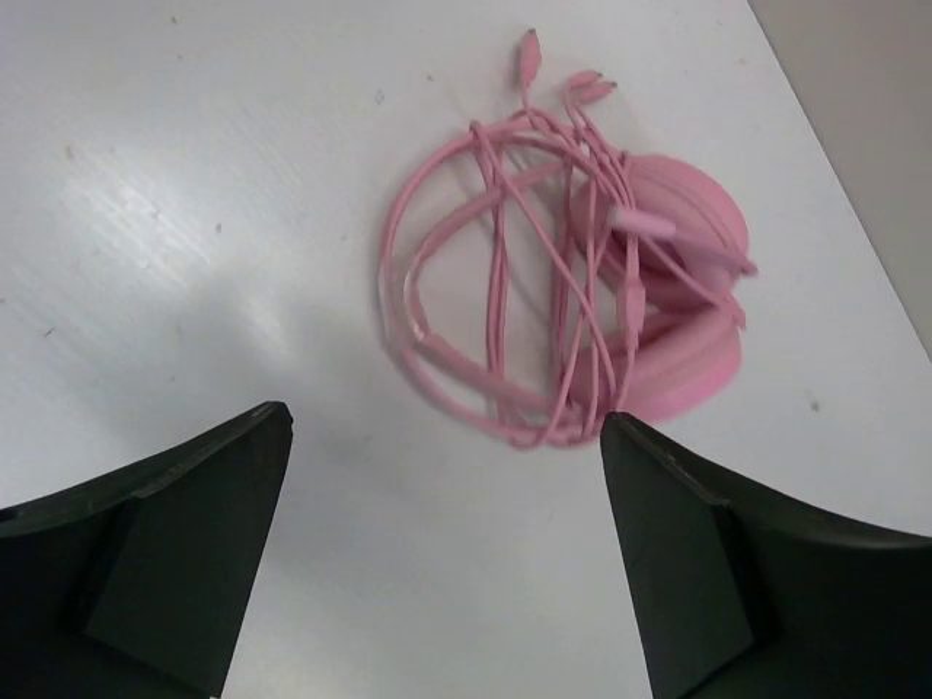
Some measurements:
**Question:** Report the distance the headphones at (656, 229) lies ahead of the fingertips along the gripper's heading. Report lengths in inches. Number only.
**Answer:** 6.0

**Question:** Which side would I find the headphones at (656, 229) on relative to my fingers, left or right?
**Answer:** right

